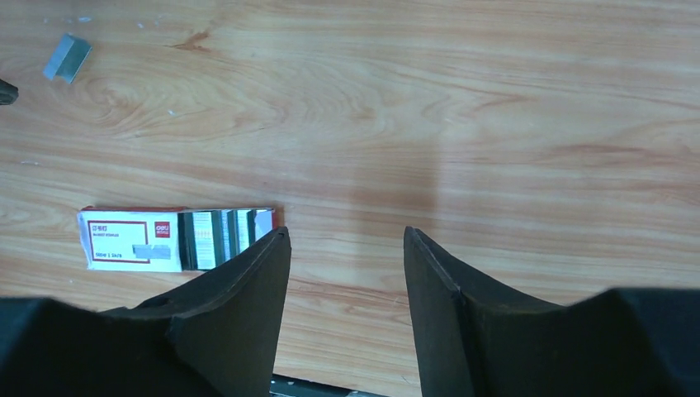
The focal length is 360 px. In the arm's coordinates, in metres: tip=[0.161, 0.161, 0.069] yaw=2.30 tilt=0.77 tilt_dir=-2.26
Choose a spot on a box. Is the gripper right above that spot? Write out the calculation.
Box: pixel (134, 239)
Where the gripper would land: (352, 215)
Gap right in the picture ≈ -0.135 m
Gap up in the picture ≈ -0.015 m
Picture right, in the arm's axes = (cos(yaw), sin(yaw)) = (cos(2.30), sin(2.30)) = (-0.666, 0.746)
Picture up, in the arm's axes = (-sin(yaw), cos(yaw)) = (-0.746, -0.666)
Move = gap right × picture right + gap up × picture up = -0.135 × (-0.666, 0.746) + (-0.015) × (-0.746, -0.666) = (0.101, -0.091) m
Goal = tip + move = (0.161, 0.161) + (0.101, -0.091) = (0.262, 0.070) m
Length of the move = √(0.101² + (-0.091)²) = 0.136 m
Lined up (within 0.02 m)? 0.136 ≥ 0.02, so no
